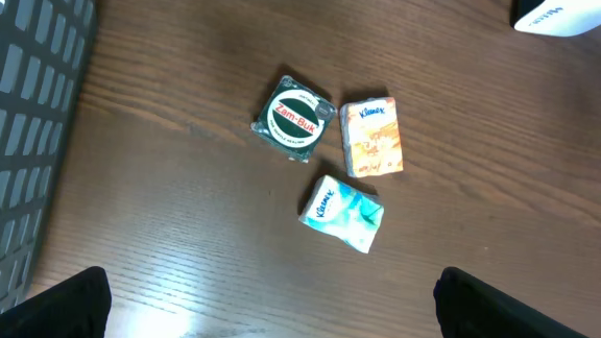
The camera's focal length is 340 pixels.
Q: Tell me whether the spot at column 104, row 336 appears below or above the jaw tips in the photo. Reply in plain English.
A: The spot at column 104, row 336 appears below the jaw tips in the photo.
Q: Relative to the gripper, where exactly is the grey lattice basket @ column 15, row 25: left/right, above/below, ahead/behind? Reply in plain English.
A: Travel 135 millimeters left, 62 millimeters up and 122 millimeters forward.
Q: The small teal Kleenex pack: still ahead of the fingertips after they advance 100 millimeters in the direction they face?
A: Yes
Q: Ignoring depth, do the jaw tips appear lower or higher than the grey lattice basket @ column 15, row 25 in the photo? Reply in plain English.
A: In the photo, the jaw tips appear lower than the grey lattice basket @ column 15, row 25.
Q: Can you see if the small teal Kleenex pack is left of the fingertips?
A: No
